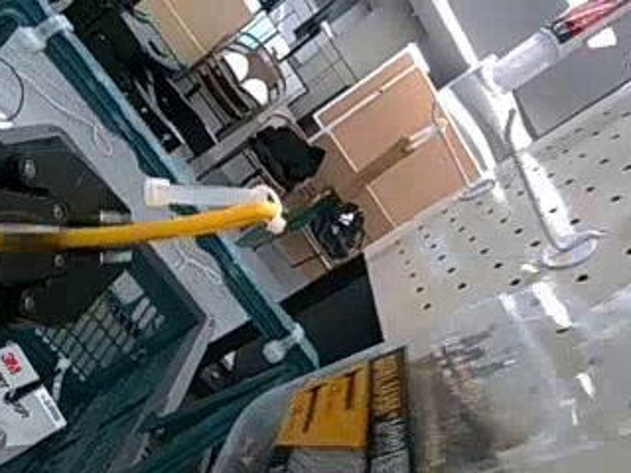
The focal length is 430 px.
Tell me the distance from the viewpoint to the spot at pixel (x=420, y=20). In inches, please. Round it.
Answer:
108 inches.
So how far away from us is the spot at pixel (x=452, y=393) in this picture in inches? Round it.
Answer:
4 inches.
depth of the spot at pixel (x=363, y=26)
In inches, please. Round it.
Answer:
108 inches.
Give me the direct distance from the spot at pixel (x=527, y=231) to the spot at pixel (x=419, y=265). In inches, please. Round it.
Answer:
4 inches.
In this image, which is closer: the spot at pixel (x=527, y=231) or the spot at pixel (x=353, y=152)?
Answer:
The spot at pixel (x=527, y=231).
Guess how far the spot at pixel (x=419, y=265) is from the lens. In inches, please. Round it.
Answer:
15 inches.
How far is the spot at pixel (x=446, y=351) from me, looking through this camera in inches? Round it.
Answer:
5 inches.
Calculate the distance from the spot at pixel (x=353, y=152) to the spot at pixel (x=420, y=20). In inches, please. Round it.
Answer:
37 inches.
